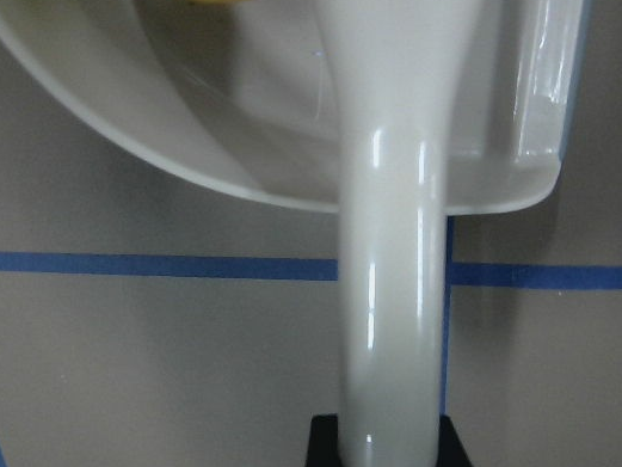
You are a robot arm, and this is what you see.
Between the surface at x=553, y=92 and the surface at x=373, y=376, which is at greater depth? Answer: The surface at x=553, y=92
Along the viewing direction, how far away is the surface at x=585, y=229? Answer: 205 millimetres
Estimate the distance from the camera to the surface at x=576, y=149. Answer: 196 millimetres
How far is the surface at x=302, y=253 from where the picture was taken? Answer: 231 millimetres
